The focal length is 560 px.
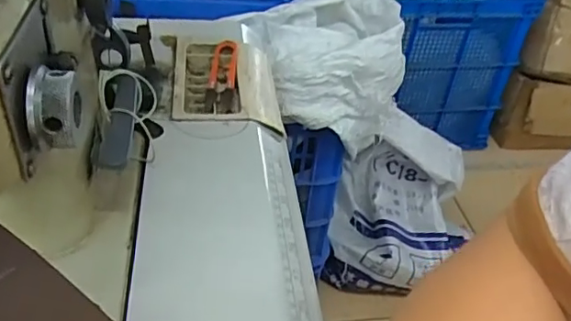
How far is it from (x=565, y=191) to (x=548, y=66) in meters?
1.409

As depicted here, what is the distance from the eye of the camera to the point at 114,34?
446 millimetres

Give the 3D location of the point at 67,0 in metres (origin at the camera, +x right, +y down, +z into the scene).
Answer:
(-0.135, -0.100, 0.346)

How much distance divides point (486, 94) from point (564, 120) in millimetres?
232

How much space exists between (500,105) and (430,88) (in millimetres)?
241

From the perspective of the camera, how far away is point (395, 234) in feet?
3.795

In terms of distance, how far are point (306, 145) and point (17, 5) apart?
562 millimetres

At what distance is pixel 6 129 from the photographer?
0.747 feet

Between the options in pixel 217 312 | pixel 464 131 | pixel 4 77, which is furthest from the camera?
pixel 464 131

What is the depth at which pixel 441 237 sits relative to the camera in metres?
1.191

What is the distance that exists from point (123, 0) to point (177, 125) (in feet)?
1.987

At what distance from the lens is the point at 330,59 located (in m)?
0.707

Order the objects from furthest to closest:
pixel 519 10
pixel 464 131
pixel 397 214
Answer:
pixel 464 131
pixel 519 10
pixel 397 214

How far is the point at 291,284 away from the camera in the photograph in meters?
0.370

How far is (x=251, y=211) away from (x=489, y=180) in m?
1.322

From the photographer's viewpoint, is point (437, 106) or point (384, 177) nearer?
point (384, 177)

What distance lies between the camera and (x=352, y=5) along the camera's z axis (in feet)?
2.996

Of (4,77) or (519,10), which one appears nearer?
(4,77)

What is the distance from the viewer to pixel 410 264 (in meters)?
1.146

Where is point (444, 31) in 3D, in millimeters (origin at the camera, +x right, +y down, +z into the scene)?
(399, -323, 1404)

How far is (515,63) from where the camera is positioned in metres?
1.496

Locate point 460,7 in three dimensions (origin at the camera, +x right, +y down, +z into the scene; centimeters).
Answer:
(43.0, -37.6, 137.6)
